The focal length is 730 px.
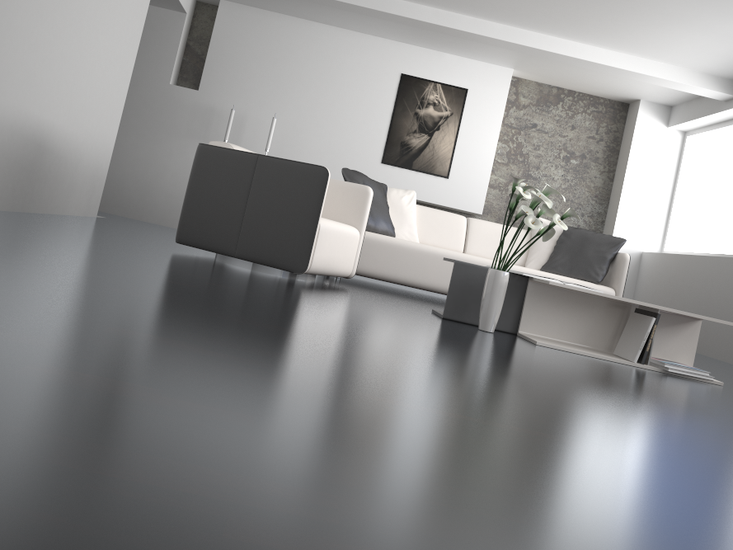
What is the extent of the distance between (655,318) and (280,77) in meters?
5.14

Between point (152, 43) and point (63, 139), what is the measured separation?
2.94m

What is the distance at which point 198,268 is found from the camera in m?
3.48

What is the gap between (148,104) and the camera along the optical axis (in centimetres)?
751

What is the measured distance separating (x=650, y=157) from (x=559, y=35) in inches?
88.4

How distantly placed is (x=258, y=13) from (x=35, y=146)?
3.73 m

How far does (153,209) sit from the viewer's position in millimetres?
7583

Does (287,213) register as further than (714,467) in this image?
Yes

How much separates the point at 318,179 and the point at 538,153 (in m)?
4.76

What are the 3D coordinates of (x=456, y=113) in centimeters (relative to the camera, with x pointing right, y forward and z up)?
(97, 774, 175)

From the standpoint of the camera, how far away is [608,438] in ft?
5.37

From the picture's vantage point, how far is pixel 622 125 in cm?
816

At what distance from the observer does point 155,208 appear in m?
7.58

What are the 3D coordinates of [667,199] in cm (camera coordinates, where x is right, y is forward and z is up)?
(329, 796, 82)

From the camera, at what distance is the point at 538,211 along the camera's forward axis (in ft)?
12.1

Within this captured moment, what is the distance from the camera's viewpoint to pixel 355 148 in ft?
25.2

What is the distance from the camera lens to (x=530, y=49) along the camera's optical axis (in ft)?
21.4

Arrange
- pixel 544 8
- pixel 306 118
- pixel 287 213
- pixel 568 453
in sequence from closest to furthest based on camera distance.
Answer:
pixel 568 453, pixel 287 213, pixel 544 8, pixel 306 118

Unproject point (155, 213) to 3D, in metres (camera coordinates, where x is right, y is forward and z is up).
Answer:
(-2.23, 7.59, 0.65)

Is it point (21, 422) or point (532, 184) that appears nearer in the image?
point (21, 422)

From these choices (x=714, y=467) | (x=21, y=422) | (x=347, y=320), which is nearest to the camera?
(x=21, y=422)

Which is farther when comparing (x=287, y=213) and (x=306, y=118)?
(x=306, y=118)

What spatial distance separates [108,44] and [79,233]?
213cm
